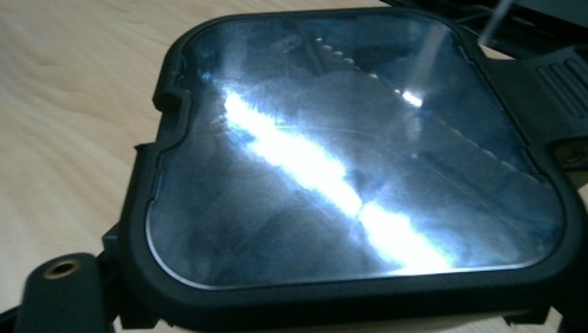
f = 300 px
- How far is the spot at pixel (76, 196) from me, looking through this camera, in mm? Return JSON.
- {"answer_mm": 204}
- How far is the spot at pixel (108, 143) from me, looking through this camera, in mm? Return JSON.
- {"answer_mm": 232}
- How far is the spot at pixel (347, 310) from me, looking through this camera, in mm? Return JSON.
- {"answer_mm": 58}
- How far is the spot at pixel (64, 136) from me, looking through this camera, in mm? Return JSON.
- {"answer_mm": 235}
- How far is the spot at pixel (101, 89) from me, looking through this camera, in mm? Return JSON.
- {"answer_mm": 269}
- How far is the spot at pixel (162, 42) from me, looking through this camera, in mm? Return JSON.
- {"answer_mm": 315}
